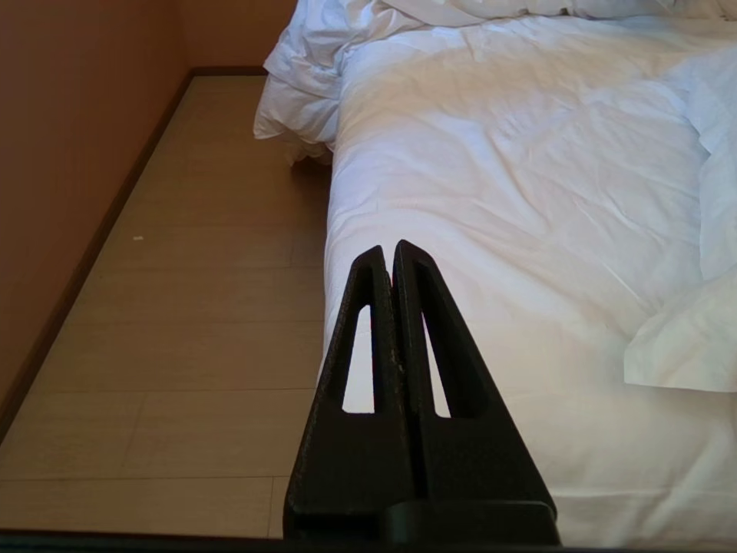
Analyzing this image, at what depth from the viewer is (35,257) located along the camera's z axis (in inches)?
45.94

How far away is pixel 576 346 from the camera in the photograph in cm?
46.1

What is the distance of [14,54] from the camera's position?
3.620 feet

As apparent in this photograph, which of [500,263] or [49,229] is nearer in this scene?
[500,263]

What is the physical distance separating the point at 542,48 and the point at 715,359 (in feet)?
2.852

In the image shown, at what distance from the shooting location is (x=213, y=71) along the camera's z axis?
2.447m

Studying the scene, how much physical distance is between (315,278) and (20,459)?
0.808 m

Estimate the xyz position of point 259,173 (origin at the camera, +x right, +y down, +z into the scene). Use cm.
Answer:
(-39.4, -37.1, 177.2)

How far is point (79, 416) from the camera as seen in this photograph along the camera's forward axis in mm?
1064

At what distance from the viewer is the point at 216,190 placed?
1691 mm

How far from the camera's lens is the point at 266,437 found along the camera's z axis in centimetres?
104.5

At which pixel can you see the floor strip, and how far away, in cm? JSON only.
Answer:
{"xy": [190, 307], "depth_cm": 130.6}

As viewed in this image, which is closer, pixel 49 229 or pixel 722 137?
pixel 722 137

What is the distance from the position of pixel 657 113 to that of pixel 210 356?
103.8cm

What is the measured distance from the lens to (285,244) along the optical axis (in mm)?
1494

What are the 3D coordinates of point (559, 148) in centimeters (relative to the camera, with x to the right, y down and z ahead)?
(27.1, -18.3, 72.4)

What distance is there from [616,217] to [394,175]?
0.914ft

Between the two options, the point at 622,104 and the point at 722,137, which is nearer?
the point at 722,137
